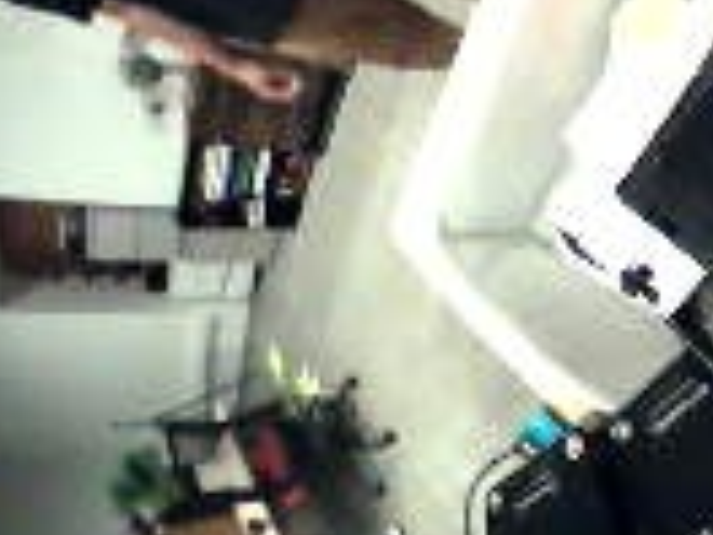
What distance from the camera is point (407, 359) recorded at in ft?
6.47

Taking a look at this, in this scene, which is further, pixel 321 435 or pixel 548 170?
pixel 321 435

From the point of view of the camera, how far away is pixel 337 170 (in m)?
2.42

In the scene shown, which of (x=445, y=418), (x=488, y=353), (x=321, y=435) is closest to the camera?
(x=488, y=353)

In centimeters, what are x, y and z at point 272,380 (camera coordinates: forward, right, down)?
(363.8, -73.3, 98.7)

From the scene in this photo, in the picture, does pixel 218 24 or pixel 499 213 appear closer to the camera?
pixel 499 213

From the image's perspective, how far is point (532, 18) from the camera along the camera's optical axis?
0.842 ft

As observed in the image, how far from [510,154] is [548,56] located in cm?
9.7

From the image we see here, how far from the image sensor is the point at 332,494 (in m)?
2.74

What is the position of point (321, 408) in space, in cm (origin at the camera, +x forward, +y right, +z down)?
(262.5, -23.9, 88.2)

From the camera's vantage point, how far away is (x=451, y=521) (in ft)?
6.06

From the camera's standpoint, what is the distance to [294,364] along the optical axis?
10.458 feet

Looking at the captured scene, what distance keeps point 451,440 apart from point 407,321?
0.57 meters

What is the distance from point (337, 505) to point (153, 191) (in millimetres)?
2362

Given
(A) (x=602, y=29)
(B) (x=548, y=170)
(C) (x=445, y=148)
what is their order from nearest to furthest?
(A) (x=602, y=29) → (B) (x=548, y=170) → (C) (x=445, y=148)

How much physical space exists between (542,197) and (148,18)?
0.68 m

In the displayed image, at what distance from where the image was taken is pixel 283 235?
3.19 meters

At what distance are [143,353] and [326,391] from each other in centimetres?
176.3

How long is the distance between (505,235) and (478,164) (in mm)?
105

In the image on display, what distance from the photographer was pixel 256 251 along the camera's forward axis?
10.322ft

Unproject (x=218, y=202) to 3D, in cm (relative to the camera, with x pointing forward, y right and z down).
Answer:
(263.1, -89.7, -38.0)

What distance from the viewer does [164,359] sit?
3600mm

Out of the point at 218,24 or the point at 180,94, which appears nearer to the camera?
the point at 218,24
